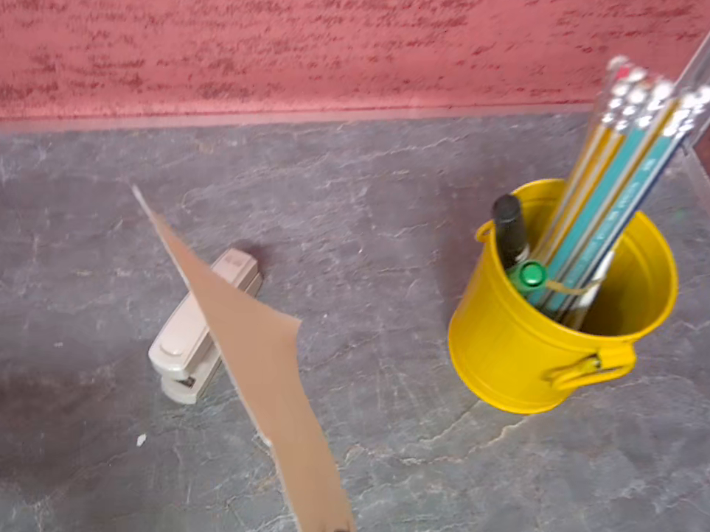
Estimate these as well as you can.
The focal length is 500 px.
Along the camera's viewing axis, pixel (x=208, y=516) is 29.5 cm out.
The distance from the camera to pixel (x=539, y=437) is 33.4 cm.
The camera is separated from pixel (x=368, y=235) by 41.5 cm.
Looking through the camera, pixel (x=492, y=322) is about 28.7 cm away.
Pixel (x=252, y=279) is at a depth of 36.4 cm.
In the comparison between pixel (x=88, y=236) and pixel (x=77, y=441), the closer to the camera is pixel (x=77, y=441).
